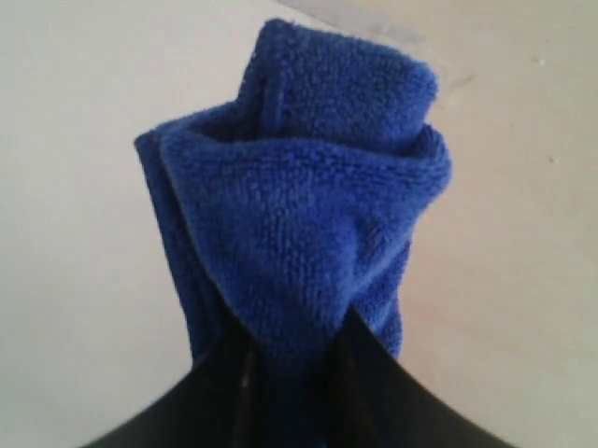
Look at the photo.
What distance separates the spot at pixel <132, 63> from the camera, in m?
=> 0.222
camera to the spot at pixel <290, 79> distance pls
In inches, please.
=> 3.6
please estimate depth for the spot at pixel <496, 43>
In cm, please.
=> 26.2
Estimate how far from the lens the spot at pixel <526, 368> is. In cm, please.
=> 24.0
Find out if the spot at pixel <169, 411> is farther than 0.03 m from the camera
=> Yes.
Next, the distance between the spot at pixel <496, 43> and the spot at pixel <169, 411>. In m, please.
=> 0.264
